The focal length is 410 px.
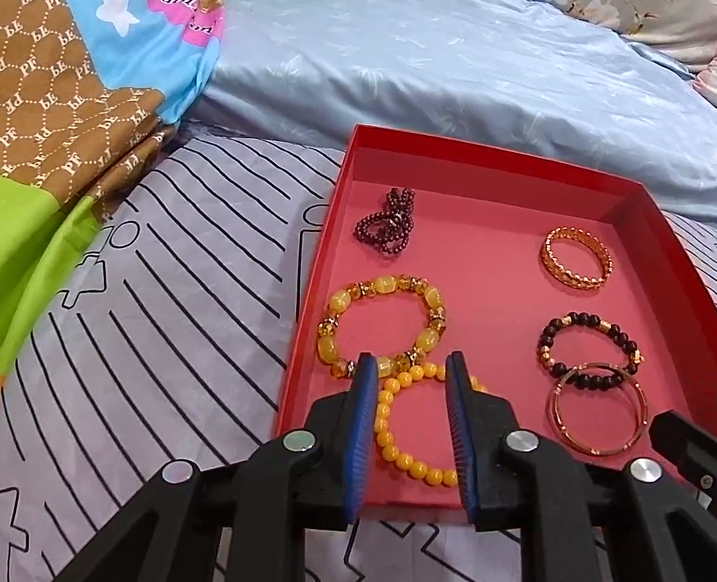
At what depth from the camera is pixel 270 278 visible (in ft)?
0.776

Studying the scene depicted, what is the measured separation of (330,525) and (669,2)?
136.4 cm

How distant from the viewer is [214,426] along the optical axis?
175 mm

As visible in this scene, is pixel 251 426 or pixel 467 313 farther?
pixel 467 313

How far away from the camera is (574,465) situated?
0.214ft

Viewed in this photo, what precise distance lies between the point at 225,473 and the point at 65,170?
263 millimetres

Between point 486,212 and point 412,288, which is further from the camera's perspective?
point 486,212

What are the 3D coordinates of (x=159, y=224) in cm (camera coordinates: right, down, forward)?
(-13.9, -4.3, 25.6)

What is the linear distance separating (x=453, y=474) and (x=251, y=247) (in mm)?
175

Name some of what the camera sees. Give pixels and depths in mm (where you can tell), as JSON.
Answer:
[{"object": "small yellow bead bracelet", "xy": [416, 426]}, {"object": "shallow red cardboard tray", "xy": [694, 284], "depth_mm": 199}]

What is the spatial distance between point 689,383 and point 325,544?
0.231 metres

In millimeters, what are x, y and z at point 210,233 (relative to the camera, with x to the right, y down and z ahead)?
(-98, -36, 255)

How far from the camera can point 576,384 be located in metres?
0.198

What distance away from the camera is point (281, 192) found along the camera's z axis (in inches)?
11.32

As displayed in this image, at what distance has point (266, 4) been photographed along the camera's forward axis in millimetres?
544

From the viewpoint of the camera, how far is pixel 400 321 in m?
0.223

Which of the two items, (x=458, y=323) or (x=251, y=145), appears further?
(x=251, y=145)

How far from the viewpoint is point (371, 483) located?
164 mm
